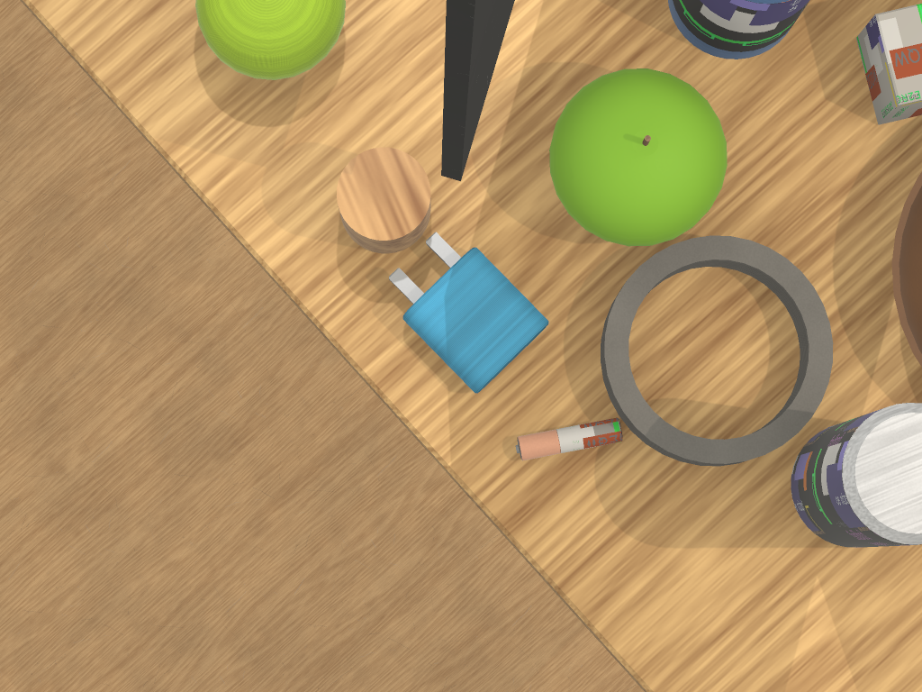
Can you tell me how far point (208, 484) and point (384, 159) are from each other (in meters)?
0.911

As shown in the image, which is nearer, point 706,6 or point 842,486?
point 842,486

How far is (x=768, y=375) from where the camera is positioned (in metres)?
1.010

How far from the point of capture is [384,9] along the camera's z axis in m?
1.023

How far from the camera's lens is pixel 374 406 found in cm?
185.8

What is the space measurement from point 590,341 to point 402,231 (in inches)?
3.91

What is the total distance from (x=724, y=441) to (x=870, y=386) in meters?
0.075

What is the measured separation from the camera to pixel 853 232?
1.016 metres

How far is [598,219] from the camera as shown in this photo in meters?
0.965

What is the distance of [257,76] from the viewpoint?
988 millimetres

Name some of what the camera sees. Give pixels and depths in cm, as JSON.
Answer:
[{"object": "plug", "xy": [470, 314], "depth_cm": 98.8}, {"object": "battery", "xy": [569, 439], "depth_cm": 99.6}]

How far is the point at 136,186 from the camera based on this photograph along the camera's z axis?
1872 mm

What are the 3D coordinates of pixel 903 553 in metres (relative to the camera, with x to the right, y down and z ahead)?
(0.189, 0.089, 1.004)

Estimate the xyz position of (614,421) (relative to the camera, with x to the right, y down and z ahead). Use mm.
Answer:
(65, 32, 998)

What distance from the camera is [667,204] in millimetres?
956

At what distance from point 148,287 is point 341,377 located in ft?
0.557

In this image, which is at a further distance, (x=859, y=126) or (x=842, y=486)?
(x=859, y=126)
